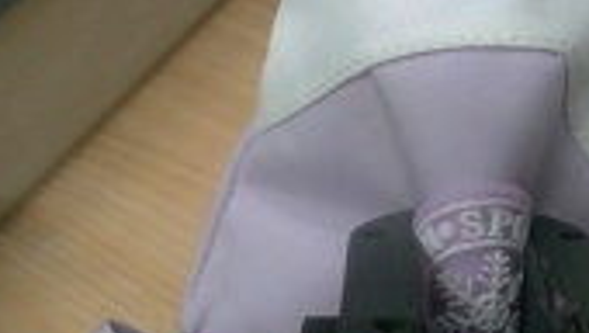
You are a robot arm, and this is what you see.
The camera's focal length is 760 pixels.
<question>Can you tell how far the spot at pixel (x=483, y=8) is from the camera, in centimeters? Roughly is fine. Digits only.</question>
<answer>10</answer>
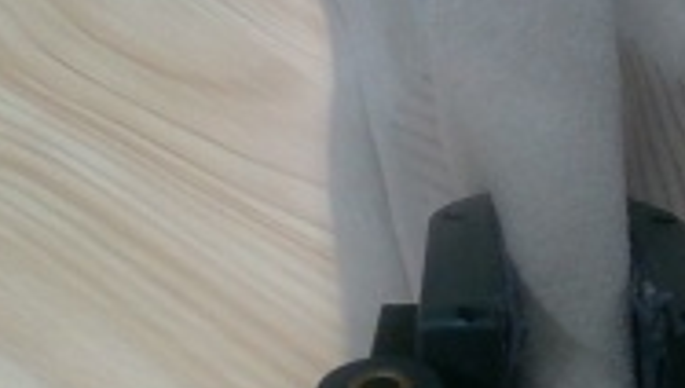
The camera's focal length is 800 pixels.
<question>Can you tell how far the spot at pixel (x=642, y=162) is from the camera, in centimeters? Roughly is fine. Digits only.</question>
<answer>11</answer>
